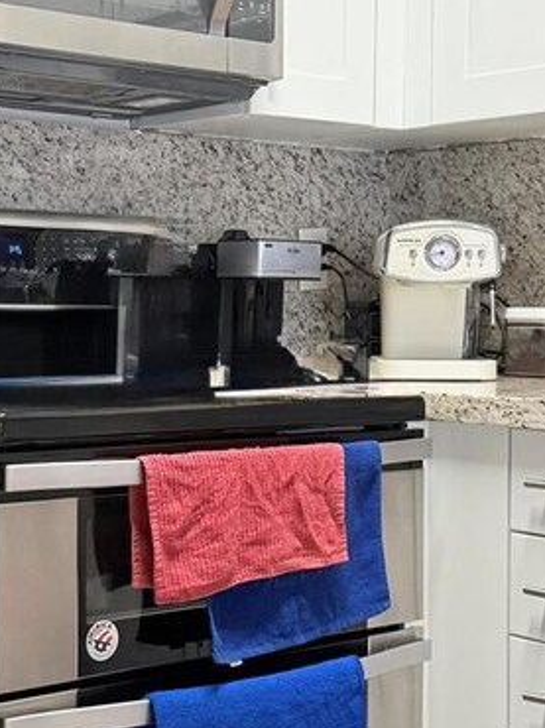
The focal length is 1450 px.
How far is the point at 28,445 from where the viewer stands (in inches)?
68.9

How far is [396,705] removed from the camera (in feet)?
7.29

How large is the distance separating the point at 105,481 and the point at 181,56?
31.9 inches

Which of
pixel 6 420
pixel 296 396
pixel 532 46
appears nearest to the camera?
pixel 6 420

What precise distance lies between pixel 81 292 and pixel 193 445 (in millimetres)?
578

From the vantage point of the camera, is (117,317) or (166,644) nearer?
(166,644)

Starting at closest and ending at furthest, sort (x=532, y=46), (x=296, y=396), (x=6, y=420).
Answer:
1. (x=6, y=420)
2. (x=296, y=396)
3. (x=532, y=46)

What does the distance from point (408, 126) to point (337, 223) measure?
337mm

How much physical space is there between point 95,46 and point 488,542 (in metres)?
0.96

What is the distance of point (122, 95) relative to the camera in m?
2.46

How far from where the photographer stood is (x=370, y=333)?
2972 millimetres

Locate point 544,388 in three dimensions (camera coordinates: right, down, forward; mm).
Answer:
(454, 42, 2494)

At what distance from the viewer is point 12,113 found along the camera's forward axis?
8.16ft

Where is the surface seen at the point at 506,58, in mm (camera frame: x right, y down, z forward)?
(410, -540, 2614)

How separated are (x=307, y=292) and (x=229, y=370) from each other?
47 cm

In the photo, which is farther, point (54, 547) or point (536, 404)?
point (536, 404)

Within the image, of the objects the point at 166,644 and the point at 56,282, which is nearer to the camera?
the point at 166,644

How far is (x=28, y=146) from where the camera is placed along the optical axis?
2.51 metres

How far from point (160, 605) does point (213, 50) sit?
942mm

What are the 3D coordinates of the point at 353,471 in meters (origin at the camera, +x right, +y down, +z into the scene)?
(0.11, 0.15, 2.09)

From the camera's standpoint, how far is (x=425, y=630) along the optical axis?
232 centimetres

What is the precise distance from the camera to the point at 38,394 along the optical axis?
215 centimetres

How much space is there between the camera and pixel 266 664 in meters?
2.05
